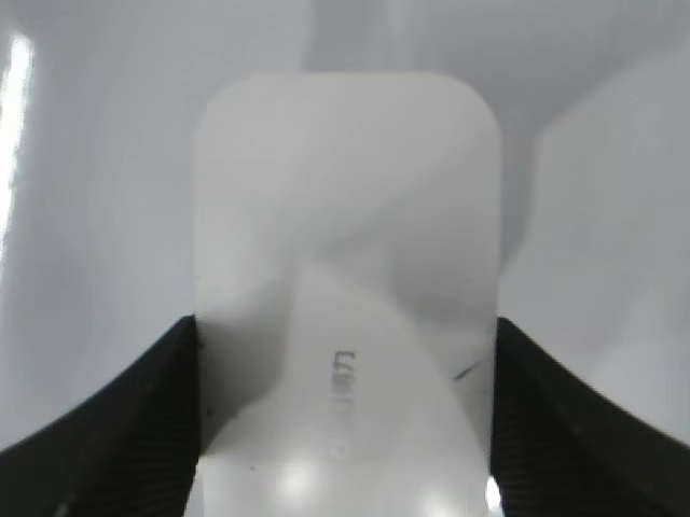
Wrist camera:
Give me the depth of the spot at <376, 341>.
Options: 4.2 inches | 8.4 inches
4.2 inches
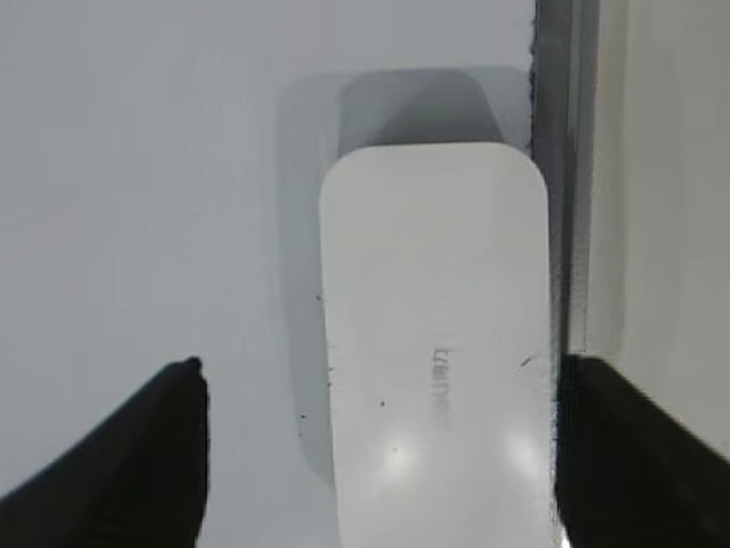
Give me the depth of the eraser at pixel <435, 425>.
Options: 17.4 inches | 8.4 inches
8.4 inches
